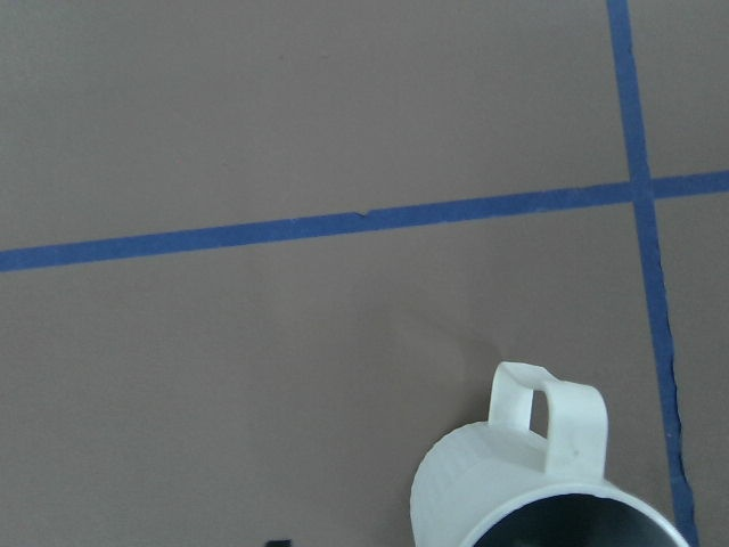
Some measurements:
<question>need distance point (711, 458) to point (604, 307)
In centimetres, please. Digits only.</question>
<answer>8.8</answer>
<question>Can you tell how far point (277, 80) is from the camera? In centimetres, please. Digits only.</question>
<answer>25.6</answer>
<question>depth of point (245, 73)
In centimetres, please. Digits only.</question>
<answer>25.6</answer>
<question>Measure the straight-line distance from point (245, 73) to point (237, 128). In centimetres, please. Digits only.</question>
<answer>2.7</answer>
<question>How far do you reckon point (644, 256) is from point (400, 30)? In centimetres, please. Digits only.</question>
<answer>16.1</answer>
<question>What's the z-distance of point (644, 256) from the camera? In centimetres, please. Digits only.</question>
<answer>25.4</answer>
